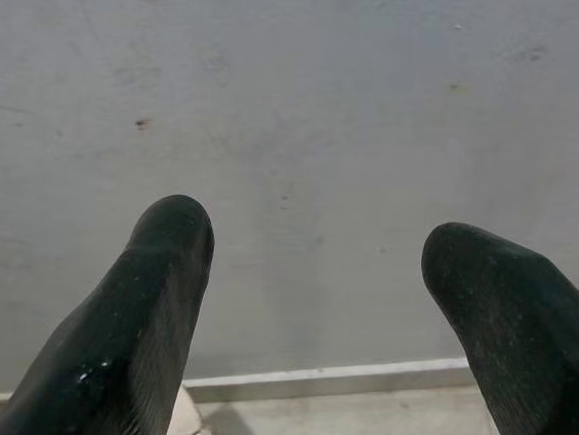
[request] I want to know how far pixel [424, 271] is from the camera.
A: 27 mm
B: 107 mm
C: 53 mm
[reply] B
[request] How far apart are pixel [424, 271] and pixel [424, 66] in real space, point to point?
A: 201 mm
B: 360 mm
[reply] B
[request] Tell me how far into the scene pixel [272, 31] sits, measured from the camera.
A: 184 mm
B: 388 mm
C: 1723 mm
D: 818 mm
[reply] B
